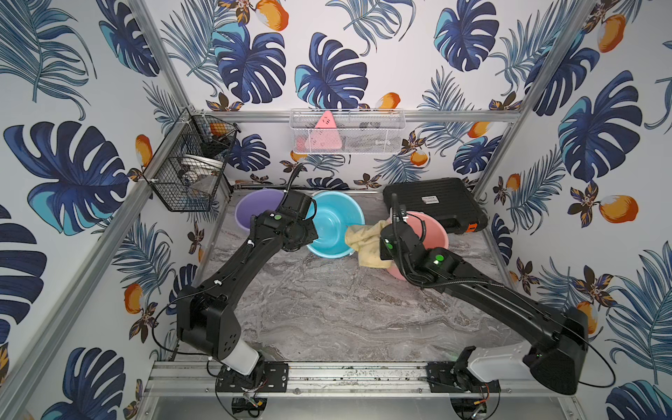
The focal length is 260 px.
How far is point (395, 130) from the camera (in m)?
0.87
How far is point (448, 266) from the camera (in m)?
0.53
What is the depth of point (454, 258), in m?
0.53
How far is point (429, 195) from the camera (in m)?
1.14
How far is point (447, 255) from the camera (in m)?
0.53
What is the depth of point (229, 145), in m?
0.89
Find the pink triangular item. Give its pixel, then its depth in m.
(326, 138), 0.890 m
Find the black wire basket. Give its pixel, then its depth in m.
(183, 174), 0.850 m
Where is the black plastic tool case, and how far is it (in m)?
(450, 198), 1.119 m
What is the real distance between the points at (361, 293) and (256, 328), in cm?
36.8
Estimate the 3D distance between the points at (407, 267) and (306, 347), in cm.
47.2
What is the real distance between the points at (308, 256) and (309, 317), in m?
0.24
